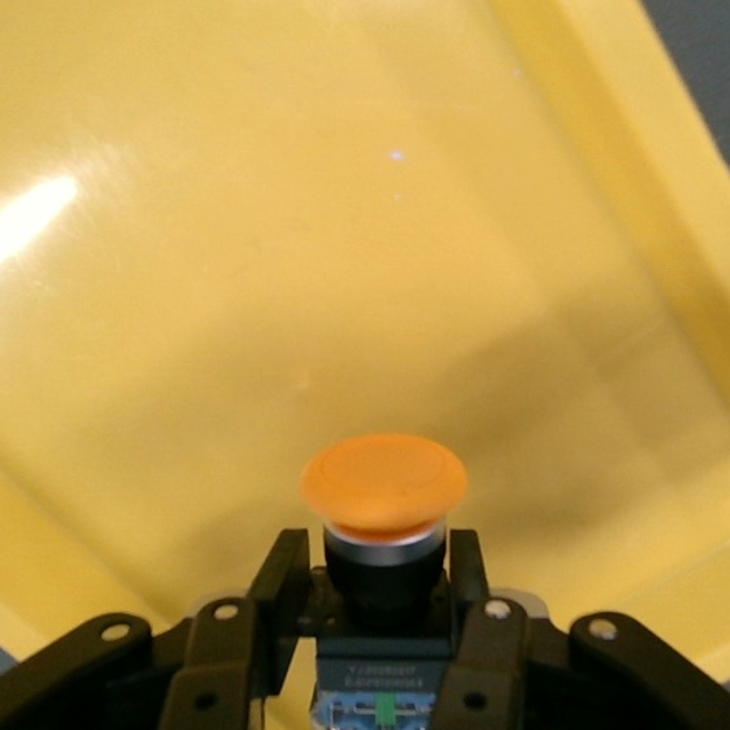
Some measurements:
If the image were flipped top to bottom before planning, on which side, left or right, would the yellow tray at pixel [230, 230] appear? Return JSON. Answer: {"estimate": "left"}
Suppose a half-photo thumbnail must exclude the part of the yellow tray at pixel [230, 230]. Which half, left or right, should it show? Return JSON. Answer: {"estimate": "right"}
